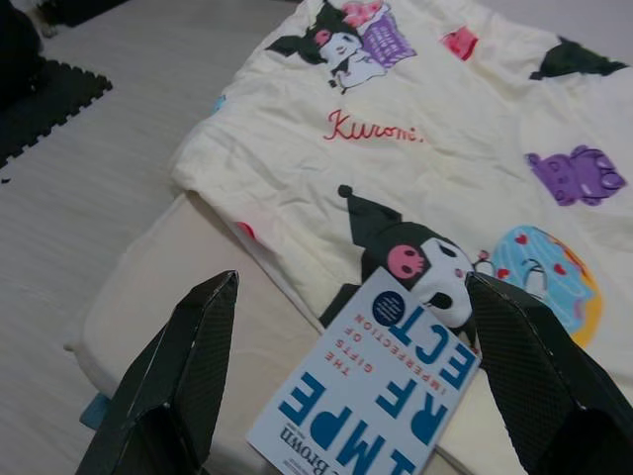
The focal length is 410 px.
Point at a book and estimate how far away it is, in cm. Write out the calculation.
Position in the image: (366, 406)
Endpoints: (310, 352), (432, 449)
Span in the image = √((432 − 310)² + (449 − 352)²) = 156 px
Real span ≈ 13.1 cm
Depth = focal length × real span / span in the image = 410 × 13.1 / 156 = 34.4 cm
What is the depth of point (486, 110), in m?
0.572
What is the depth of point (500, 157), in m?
0.522
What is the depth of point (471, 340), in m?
0.395
